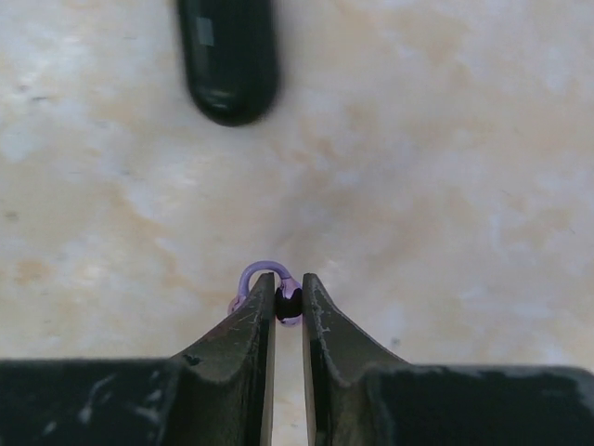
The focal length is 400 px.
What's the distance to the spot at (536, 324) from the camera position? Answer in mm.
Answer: In this image, the depth of the spot at (536, 324) is roughly 199 millimeters.
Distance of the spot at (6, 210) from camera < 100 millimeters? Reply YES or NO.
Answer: NO
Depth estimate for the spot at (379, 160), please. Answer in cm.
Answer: Looking through the camera, the spot at (379, 160) is about 18.3 centimeters away.
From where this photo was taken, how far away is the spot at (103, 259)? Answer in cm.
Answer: From the viewpoint of this photo, the spot at (103, 259) is 17.9 centimeters away.
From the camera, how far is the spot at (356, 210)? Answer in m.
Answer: From the lens, the spot at (356, 210) is about 0.185 meters away.
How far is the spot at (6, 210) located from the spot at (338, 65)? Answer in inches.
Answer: The distance from the spot at (6, 210) to the spot at (338, 65) is 6.2 inches.
